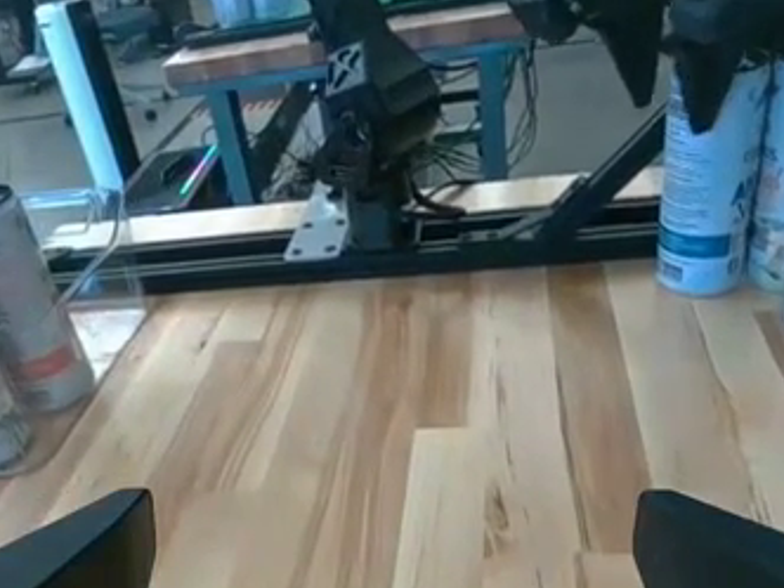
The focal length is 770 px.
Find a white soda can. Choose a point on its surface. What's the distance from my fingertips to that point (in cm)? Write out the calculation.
Where the fingertips would meet: at (407, 528), depth ≈ 11.0 cm
White soda can: at (711, 159), depth ≈ 49.1 cm
Ahead = object depth − fingertip depth = 49.1 − 11.0 = 38.1 cm
Right of the fingertips ≈ 23.3 cm
Down from the fingertips ≈ -17.1 cm
Total distance = √(ahead² + right² + down²) = √(38.1² + 23.3² + (-17.1)²) = 47.8 cm
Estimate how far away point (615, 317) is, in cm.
54.7
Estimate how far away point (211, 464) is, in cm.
49.2
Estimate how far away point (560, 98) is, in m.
3.097
